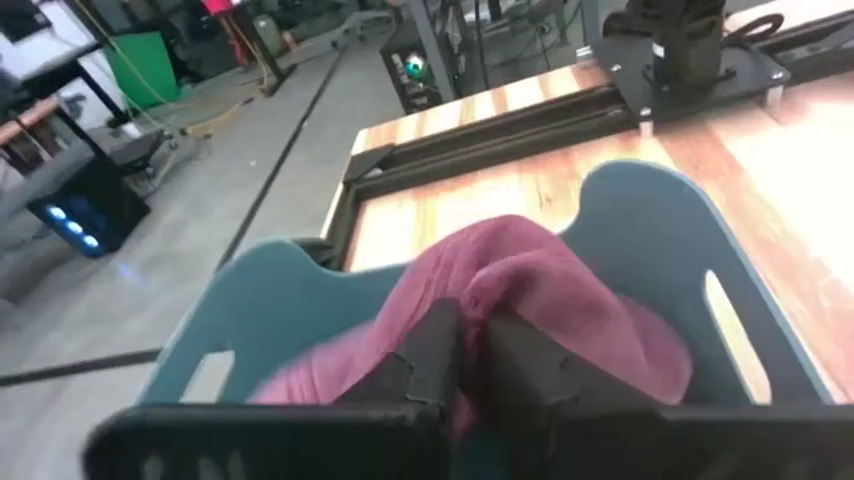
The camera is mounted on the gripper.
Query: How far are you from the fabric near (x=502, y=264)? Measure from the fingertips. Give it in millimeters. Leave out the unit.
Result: 20
